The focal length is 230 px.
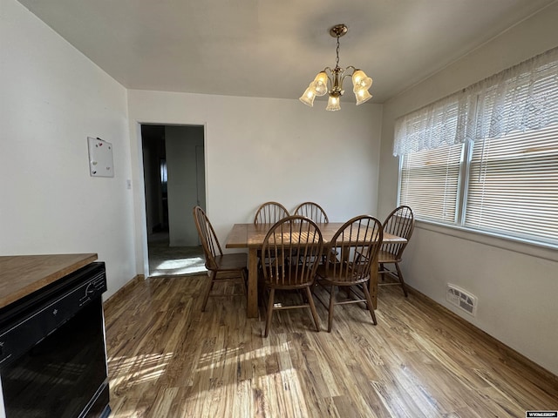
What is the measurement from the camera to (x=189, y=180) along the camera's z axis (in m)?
4.51

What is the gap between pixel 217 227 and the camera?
116 inches

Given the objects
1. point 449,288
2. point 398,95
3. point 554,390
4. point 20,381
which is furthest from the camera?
point 398,95

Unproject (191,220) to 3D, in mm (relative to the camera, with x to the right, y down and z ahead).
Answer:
(-1771, 238, 4555)

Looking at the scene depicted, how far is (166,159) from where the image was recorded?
437 centimetres

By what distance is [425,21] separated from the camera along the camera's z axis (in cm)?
153

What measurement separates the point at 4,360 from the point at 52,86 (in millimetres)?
1851

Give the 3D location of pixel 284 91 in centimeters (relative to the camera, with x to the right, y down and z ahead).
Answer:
(7, -141, 270)

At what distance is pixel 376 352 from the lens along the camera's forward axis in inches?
63.8

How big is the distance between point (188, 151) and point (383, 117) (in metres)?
3.47

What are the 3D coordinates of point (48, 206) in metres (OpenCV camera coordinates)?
(-1.62, -0.02, 1.58)

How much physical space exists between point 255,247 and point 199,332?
0.83 m

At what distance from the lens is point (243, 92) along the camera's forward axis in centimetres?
272

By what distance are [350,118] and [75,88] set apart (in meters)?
2.93

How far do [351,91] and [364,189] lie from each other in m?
1.30

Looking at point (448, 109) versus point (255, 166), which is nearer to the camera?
point (448, 109)

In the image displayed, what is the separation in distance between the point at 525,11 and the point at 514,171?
40.1 inches

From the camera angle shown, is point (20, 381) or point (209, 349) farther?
point (209, 349)

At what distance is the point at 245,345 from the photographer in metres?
1.68

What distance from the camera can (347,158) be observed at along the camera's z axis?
3.14m

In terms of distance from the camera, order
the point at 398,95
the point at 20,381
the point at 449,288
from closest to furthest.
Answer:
the point at 20,381 → the point at 449,288 → the point at 398,95

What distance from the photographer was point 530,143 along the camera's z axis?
4.99 feet

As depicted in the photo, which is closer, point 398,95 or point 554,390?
point 554,390
